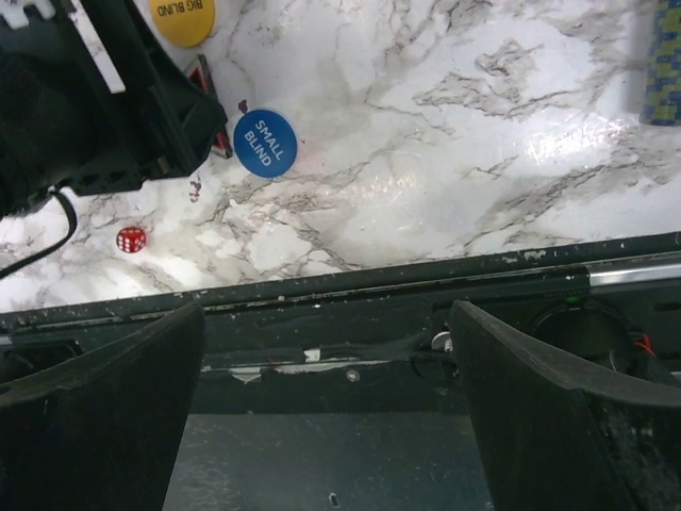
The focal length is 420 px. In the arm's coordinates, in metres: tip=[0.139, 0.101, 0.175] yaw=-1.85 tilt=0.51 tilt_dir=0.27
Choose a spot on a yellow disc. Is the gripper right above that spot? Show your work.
Yellow disc: pixel (183, 21)
Spot straight below the gripper: (402, 188)
Gap right in the image ≈ -0.152 m
Gap up in the image ≈ 0.108 m
Image right, in the arm's axes = (cos(yaw), sin(yaw)) = (cos(-1.85), sin(-1.85)) = (-0.276, -0.961)
Image up, in the arm's axes = (-sin(yaw), cos(yaw)) = (0.961, -0.276)
Move = gap right × image right + gap up × image up = -0.152 × (-0.276, -0.961) + 0.108 × (0.961, -0.276) = (0.146, 0.116) m
New position = tip + move = (0.139, 0.101) + (0.146, 0.116) = (0.285, 0.217) m
Distance to move = √(0.146² + 0.116²) = 0.186 m
Lined up (within 0.02 m)? 0.186 ≥ 0.02, so no
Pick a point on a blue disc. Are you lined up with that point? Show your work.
Blue disc: pixel (266, 144)
Spot straight below the gripper: (402, 188)
Gap right in the image ≈ -0.099 m
Gap up in the image ≈ 0.028 m
Image right, in the arm's axes = (cos(yaw), sin(yaw)) = (cos(-1.85), sin(-1.85)) = (-0.276, -0.961)
Image up, in the arm's axes = (-sin(yaw), cos(yaw)) = (0.961, -0.276)
Move = gap right × image right + gap up × image up = -0.099 × (-0.276, -0.961) + 0.028 × (0.961, -0.276) = (0.054, 0.087) m
New position = tip + move = (0.139, 0.101) + (0.054, 0.087) = (0.193, 0.188) m
Distance to move = √(0.054² + 0.087²) = 0.102 m
Lined up (within 0.02 m)? 0.102 ≥ 0.02, so no
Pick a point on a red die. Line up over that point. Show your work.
Red die: pixel (131, 240)
Spot straight below the gripper: (402, 188)
Gap right in the image ≈ -0.232 m
Gap up in the image ≈ -0.056 m
Image right, in the arm's axes = (cos(yaw), sin(yaw)) = (cos(-1.85), sin(-1.85)) = (-0.276, -0.961)
Image up, in the arm's axes = (-sin(yaw), cos(yaw)) = (0.961, -0.276)
Move = gap right × image right + gap up × image up = -0.232 × (-0.276, -0.961) + (-0.056) × (0.961, -0.276) = (0.010, 0.238) m
New position = tip + move = (0.139, 0.101) + (0.010, 0.238) = (0.149, 0.339) m
Distance to move = √(0.010² + 0.238²) = 0.238 m
Lined up before the move (within 0.02 m)? 0.238 ≥ 0.02, so no
